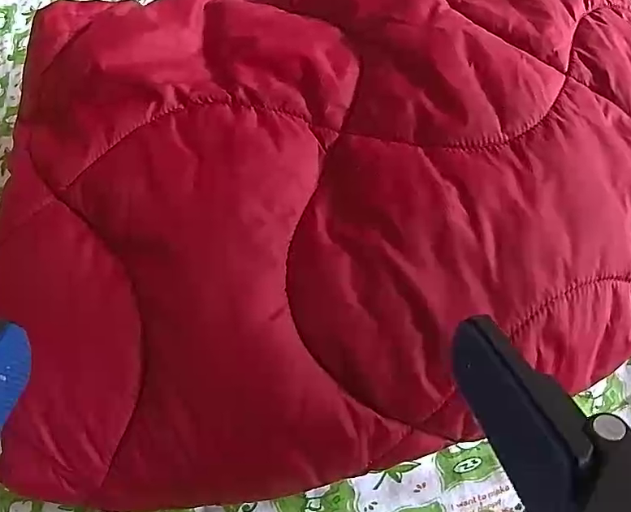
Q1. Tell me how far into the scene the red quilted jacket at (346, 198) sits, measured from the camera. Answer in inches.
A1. 8.1 inches.

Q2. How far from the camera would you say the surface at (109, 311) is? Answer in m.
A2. 0.191 metres.

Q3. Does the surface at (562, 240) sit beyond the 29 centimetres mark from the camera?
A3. Nope.

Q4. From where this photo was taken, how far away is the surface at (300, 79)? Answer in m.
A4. 0.238 metres.

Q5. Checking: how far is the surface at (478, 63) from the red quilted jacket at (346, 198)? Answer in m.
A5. 0.097 metres.

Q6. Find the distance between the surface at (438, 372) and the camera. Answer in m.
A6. 0.181 metres.

